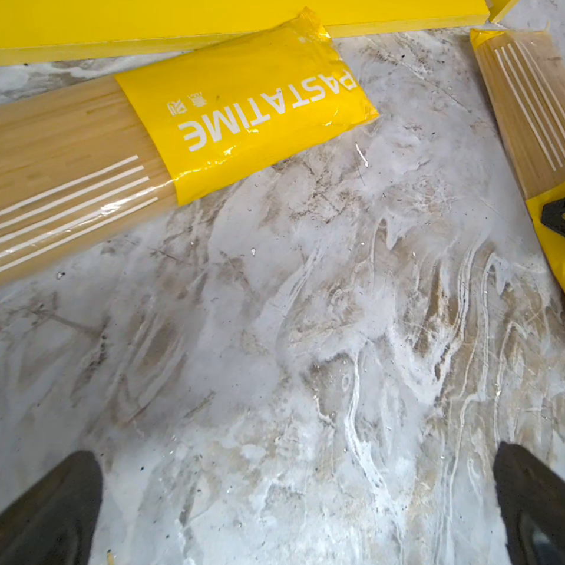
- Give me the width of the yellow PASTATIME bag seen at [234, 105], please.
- 7.7 cm
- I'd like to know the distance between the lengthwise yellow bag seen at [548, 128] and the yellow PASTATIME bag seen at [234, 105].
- 25.9 cm
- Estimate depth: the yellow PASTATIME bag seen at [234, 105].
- 23.0 cm
